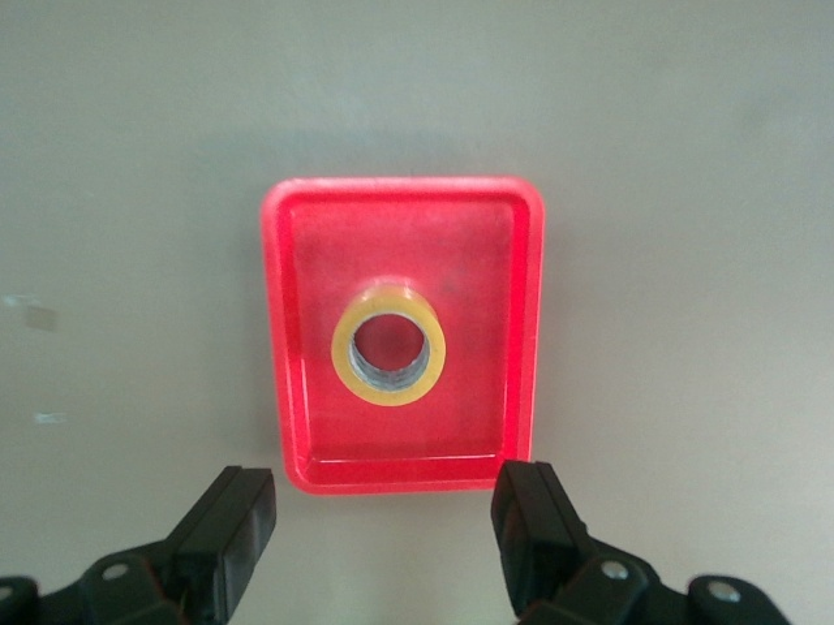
> Work out how far the red tray at column 407, row 276 is from the camera's viewpoint.
A) 26 centimeters
B) 51 centimeters
C) 207 centimeters
D) 103 centimeters
B
> Quick check: width of the red tray at column 407, row 276?
A) 73 centimeters
B) 26 centimeters
C) 52 centimeters
D) 37 centimeters
B
